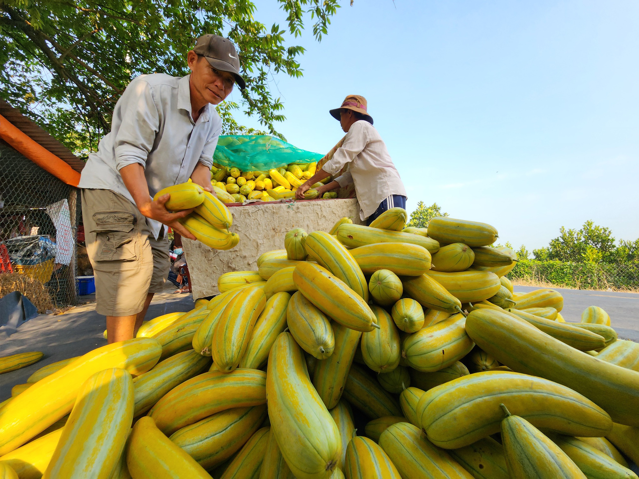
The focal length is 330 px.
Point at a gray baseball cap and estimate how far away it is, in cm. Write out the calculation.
Position in the image: (220, 55)
Edge pixels: (201, 36), (245, 83)
Size in the image = √((245 − 201)² + (83 − 36)²) = 64 px
Real size ≈ 25.5 cm
Depth = focal length × real size / size in the image = 330 × 25.5 / 64 = 131.5 cm
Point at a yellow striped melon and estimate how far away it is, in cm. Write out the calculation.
Position in the image: (513, 390)
Edge pixels: (417, 409), (605, 411)
Size in the image = √((605 − 417)² + (411 − 409)²) = 188 px
Real size ≈ 32.9 cm
Depth = focal length × real size / size in the image = 330 × 32.9 / 188 = 57.8 cm
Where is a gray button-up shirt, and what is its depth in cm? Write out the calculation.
Position in the image: (153, 137)
Edge pixels: (97, 188), (209, 104)
Size in the image = √((209 − 97)² + (188 − 104)²) = 140 px
Real size ≈ 55.6 cm
Depth = focal length × real size / size in the image = 330 × 55.6 / 140 = 131.1 cm
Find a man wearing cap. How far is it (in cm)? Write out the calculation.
Position in the image: (145, 167)
Edge pixels: (109, 341), (206, 34)
Size in the image = √((206 − 109)² + (341 − 34)²) = 322 px
Real size ≈ 124.8 cm
Depth = focal length × real size / size in the image = 330 × 124.8 / 322 = 127.9 cm
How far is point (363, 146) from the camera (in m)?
1.878
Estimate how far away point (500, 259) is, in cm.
89.1
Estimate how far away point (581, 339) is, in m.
0.708
